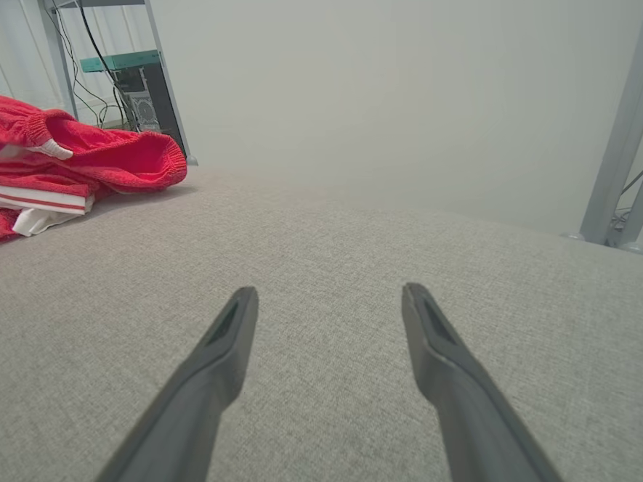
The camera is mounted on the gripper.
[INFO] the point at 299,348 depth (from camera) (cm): 17.5
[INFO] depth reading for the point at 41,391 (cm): 16.9
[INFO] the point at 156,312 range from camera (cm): 20.9
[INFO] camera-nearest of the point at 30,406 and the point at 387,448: point at 387,448
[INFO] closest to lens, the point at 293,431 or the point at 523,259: point at 293,431
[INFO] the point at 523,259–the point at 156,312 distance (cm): 23.5
